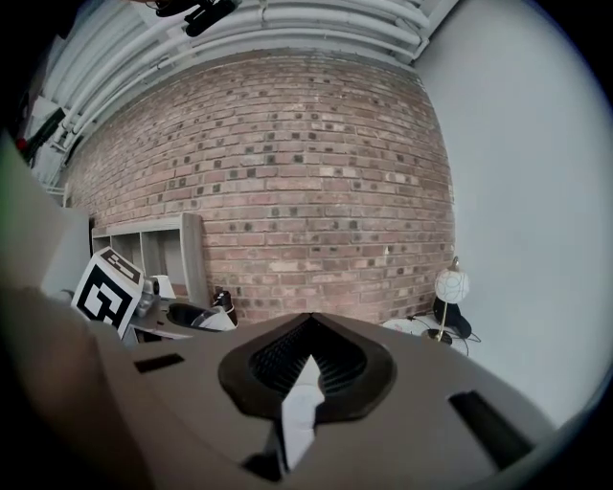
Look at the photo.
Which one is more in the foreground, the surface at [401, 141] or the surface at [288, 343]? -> surface at [288, 343]
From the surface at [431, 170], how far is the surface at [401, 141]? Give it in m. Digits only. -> 0.238
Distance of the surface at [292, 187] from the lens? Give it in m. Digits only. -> 0.577
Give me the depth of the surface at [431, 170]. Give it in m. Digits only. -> 0.622
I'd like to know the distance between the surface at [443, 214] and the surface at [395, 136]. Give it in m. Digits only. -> 0.513
